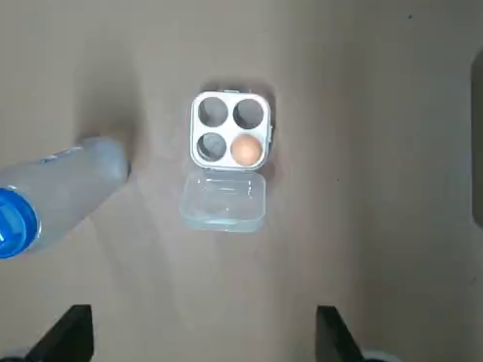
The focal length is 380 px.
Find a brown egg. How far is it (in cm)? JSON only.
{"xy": [246, 148], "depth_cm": 49.6}
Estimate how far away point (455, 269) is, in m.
0.57
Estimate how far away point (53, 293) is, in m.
0.62
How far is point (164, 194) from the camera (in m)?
0.57
